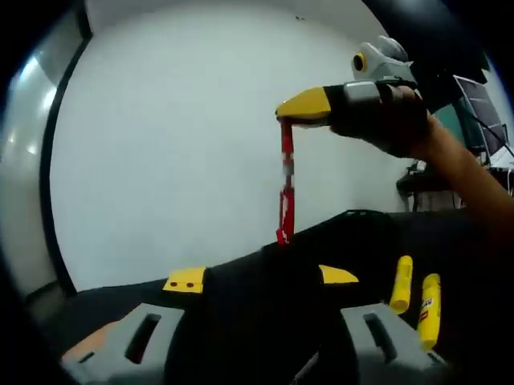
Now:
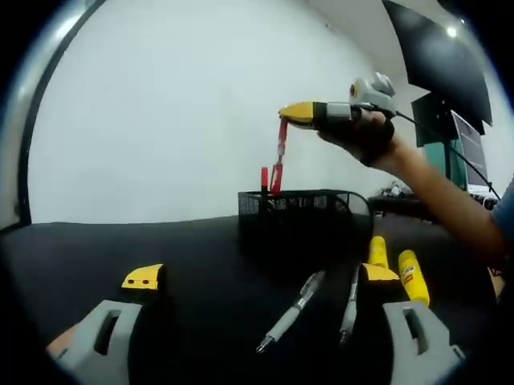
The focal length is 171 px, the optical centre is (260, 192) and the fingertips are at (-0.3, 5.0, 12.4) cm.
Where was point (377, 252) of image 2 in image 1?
[400, 281]
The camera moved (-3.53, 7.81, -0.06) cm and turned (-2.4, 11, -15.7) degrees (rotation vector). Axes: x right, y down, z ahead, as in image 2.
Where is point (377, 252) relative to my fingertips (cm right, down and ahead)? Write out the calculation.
In image 1: (400, 281)
Lens distortion: too large to triangulate
Depth by eye ≈ 18.1 cm
Right of the camera ≈ 15.7 cm
Down from the camera ≈ 8.1 cm
Offset = (right, down, depth) - fingertips = (15.7, 8.1, 18.1) - (-0.3, 5.0, 12.4) = (16.0, 3.1, 5.7) cm
If I closed now, would that point be between the fingertips? no
